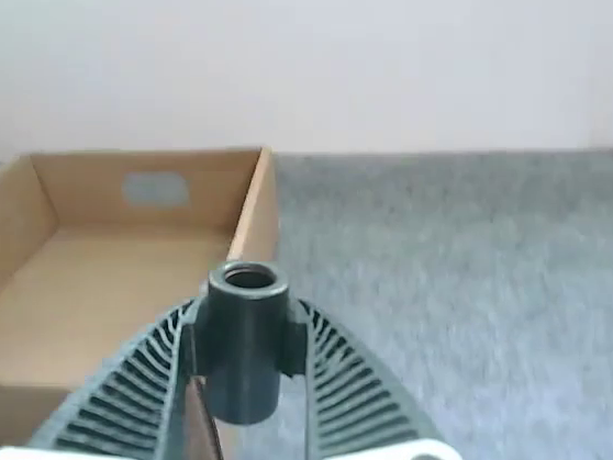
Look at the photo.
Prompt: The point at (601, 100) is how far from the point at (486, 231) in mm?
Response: 160 mm

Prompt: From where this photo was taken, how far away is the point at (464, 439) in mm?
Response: 233 mm

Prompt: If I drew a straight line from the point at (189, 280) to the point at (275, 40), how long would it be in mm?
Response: 208 mm

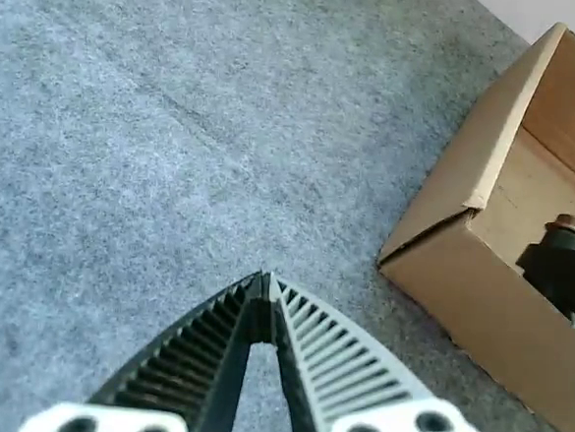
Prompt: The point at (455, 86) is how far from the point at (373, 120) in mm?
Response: 87 mm

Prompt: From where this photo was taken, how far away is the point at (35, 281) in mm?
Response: 148 mm

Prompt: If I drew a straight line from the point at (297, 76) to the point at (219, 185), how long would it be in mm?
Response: 86 mm

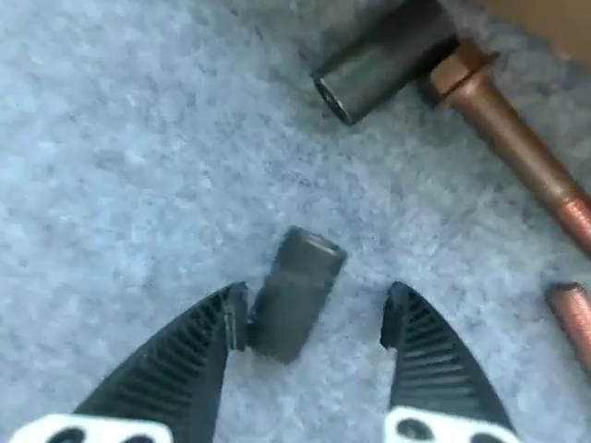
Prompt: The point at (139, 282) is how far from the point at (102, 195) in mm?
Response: 32 mm

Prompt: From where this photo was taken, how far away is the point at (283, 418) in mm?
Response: 137 mm

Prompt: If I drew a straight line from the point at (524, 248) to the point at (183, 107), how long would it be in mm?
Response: 114 mm

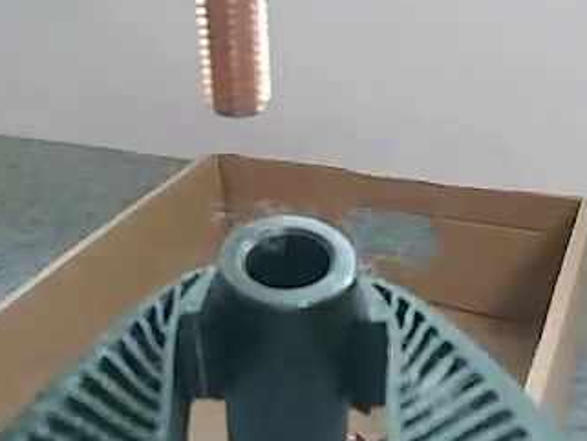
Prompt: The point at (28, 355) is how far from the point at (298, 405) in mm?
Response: 216 mm

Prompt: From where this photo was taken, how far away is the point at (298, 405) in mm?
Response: 118 mm

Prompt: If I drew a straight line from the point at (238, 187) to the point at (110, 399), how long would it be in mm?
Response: 323 mm

